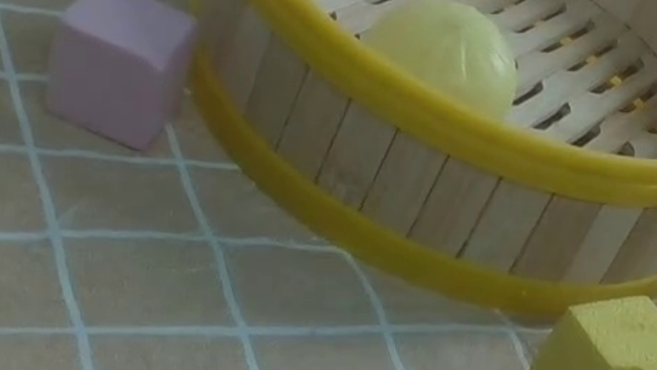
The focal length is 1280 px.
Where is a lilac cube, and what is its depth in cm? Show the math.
Position in the image: (124, 44)
Opposite edges: (55, 41), (181, 88)
Apparent size = sqrt((181 - 55)^2 + (88 - 41)^2) = 134 px
Real size: about 4.2 cm
Distance from the camera = focal length * real size / apparent size = 1280 * 4.2 / 134 = 40.1 cm
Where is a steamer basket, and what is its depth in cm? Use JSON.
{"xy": [548, 211], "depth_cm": 41.2}
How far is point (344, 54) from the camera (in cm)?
39.7
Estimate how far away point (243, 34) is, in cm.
42.6
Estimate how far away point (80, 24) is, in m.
0.403
